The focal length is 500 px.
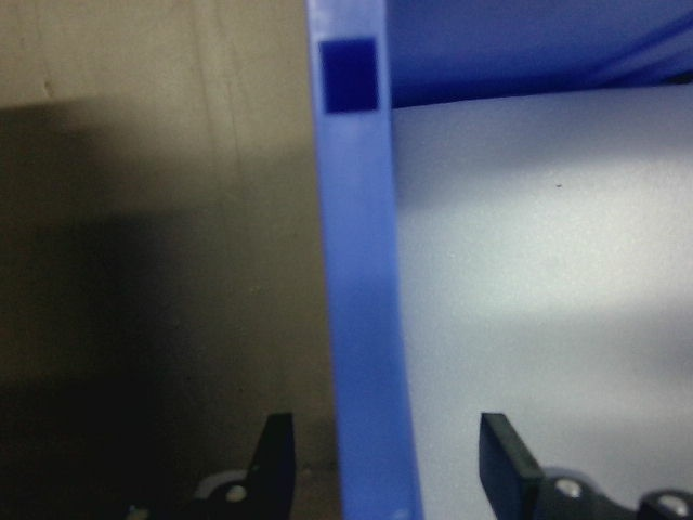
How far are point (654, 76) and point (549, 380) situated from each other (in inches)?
5.10

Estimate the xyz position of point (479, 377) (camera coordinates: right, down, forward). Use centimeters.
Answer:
(5.7, 5.2, 22.2)

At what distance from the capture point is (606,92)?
200 mm

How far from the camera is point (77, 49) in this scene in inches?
8.13

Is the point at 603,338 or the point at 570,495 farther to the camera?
the point at 603,338

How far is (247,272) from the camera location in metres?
0.219

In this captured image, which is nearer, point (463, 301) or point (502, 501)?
point (502, 501)

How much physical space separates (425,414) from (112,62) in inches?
7.96

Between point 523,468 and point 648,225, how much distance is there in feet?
0.440

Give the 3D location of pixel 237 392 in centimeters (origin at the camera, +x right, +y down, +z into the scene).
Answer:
(-5.2, 6.1, 22.9)

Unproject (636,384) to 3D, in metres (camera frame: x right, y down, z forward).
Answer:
(0.125, 0.055, 0.219)

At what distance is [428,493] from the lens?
0.761 feet

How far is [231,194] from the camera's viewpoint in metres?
0.214

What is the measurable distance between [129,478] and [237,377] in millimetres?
76

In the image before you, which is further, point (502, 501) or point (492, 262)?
point (492, 262)

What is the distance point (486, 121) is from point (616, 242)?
2.92 inches

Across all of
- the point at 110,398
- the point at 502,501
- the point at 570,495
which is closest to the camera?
the point at 570,495

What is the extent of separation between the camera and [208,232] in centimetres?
21.7

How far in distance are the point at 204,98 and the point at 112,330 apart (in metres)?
0.112

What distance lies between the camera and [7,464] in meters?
0.242

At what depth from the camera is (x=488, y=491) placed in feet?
0.477

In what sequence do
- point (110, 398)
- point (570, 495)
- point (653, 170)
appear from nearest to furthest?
point (570, 495) → point (653, 170) → point (110, 398)

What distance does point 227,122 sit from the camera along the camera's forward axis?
0.687 ft
